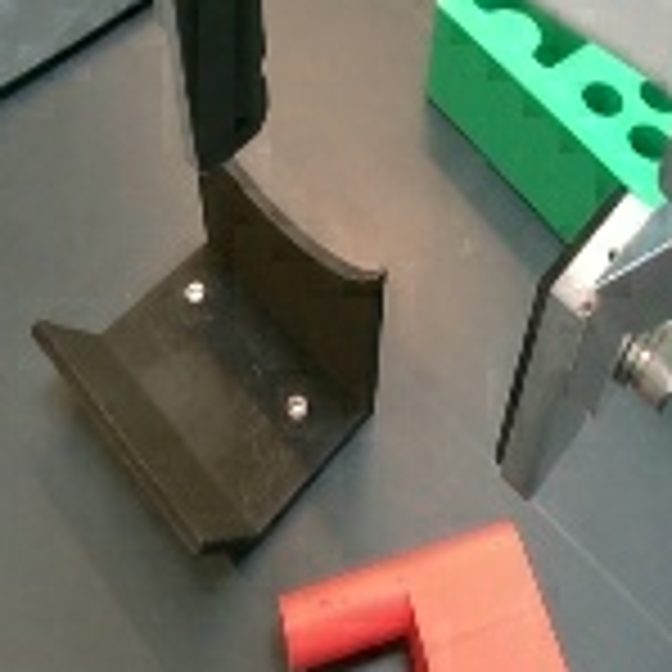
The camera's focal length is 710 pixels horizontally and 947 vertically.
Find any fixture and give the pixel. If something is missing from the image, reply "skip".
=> (223, 381)
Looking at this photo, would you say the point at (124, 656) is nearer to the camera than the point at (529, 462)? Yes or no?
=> No.
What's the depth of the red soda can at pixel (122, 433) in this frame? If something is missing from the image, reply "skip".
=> skip
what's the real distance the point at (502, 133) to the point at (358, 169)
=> The distance from the point at (502, 133) to the point at (358, 169) is 8 cm.
